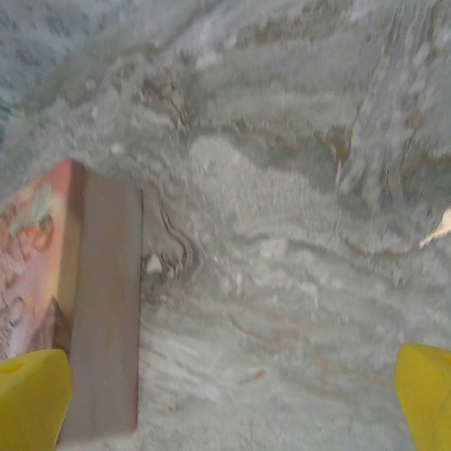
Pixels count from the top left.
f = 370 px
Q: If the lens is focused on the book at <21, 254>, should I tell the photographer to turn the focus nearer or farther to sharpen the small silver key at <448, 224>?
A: nearer
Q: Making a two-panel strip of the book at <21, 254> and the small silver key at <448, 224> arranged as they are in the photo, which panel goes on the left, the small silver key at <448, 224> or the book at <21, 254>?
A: the book
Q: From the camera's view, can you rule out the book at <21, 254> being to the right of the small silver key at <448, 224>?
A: yes
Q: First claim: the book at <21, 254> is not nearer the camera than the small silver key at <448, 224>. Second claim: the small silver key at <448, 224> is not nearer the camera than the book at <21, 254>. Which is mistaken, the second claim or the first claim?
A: the second claim
